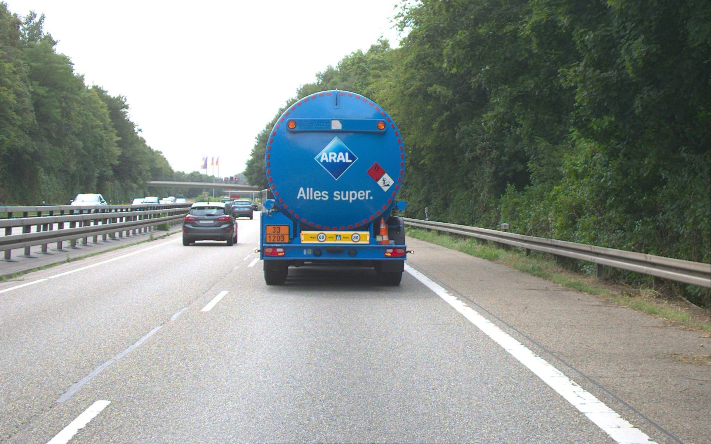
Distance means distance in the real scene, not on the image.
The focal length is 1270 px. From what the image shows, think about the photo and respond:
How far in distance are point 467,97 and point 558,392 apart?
152ft

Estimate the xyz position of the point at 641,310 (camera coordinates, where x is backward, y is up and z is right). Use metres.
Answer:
(-18.09, -1.32, 4.11)

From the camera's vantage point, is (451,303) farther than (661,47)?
No

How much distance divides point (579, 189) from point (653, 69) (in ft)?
60.8

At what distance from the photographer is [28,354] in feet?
40.8

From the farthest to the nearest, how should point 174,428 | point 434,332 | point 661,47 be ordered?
point 661,47 > point 434,332 > point 174,428

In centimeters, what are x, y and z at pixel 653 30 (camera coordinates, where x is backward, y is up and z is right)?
(-2291, 335, 542)

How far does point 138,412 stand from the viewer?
29.8 ft

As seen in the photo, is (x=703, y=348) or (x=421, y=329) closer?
(x=703, y=348)

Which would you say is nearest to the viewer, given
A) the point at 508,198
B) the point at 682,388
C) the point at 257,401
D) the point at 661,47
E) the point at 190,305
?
the point at 257,401

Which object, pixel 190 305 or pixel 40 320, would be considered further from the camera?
pixel 190 305

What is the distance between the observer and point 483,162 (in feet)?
201

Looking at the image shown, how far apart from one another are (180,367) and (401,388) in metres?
2.29

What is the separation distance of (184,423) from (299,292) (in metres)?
12.4

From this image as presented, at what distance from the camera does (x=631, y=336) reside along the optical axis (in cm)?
1451

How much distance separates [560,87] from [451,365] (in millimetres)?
17903

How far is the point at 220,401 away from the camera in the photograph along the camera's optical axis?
31.8ft

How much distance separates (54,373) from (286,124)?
10225 mm

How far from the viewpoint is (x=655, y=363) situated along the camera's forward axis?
39.8 feet

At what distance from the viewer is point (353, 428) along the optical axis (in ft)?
28.3

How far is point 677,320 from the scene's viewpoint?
16.4 meters

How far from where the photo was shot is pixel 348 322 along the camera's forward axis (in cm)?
1595

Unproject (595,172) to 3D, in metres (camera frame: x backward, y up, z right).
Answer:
(-36.61, 1.29, 6.98)
